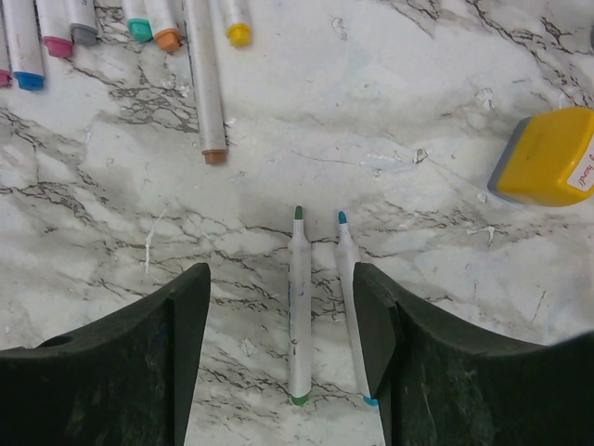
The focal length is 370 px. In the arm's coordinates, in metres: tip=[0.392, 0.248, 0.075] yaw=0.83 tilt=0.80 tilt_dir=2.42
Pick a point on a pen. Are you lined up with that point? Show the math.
Pen: at (300, 248)
Where the gripper would land, going straight down: (287, 250)
Gap right in the image ≈ 0.007 m
Gap up in the image ≈ 0.001 m
Image right, in the arm's axes = (cos(yaw), sin(yaw)) = (cos(0.83), sin(0.83)) = (0.675, 0.738)
Image up, in the arm's axes = (-sin(yaw), cos(yaw)) = (-0.738, 0.675)
Move = gap right · image right + gap up · image up = 0.007 · (0.675, 0.738) + 0.001 · (-0.738, 0.675) = (0.004, 0.006) m
Target = tip + move = (0.392, 0.248) + (0.004, 0.006) = (0.396, 0.254) m
Length of the move = √(0.004² + 0.006²) = 0.007 m
Lined up (within 0.02 m)? 0.007 < 0.02, so yes
